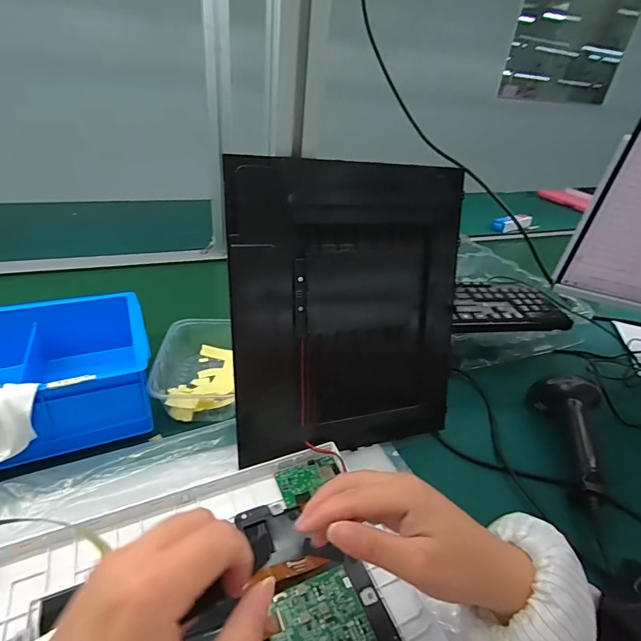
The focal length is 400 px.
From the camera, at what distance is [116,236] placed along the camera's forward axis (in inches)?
42.70

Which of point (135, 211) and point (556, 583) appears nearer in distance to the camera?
point (556, 583)

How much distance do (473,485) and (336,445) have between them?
6.18 inches

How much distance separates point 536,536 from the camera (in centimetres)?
24.5

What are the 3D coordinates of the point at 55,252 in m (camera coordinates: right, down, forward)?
(-0.666, -0.171, 0.999)

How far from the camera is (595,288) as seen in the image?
2.017ft

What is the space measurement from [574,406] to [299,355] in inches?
13.27

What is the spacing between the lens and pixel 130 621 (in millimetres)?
135

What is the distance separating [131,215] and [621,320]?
1189 millimetres

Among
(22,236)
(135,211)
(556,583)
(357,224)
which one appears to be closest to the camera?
(556,583)

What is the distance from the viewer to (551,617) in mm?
201

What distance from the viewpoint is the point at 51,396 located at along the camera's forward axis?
1.213ft

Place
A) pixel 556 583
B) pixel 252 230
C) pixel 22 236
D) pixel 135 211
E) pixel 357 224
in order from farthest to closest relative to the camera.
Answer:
pixel 135 211 → pixel 22 236 → pixel 357 224 → pixel 252 230 → pixel 556 583

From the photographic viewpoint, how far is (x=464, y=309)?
0.581 metres

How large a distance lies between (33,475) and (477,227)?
1204 mm

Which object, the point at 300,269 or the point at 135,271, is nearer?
the point at 300,269

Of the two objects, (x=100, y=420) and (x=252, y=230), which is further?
(x=100, y=420)

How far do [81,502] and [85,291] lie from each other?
2.354 ft

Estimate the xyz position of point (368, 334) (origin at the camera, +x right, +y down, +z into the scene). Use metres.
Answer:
(0.051, 0.014, 0.415)

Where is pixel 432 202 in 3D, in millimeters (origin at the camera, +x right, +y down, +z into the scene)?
(114, -120, 403)

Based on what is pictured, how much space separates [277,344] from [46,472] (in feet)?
0.794

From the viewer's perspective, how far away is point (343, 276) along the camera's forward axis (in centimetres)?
38.6

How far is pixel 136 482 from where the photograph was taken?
0.377 m
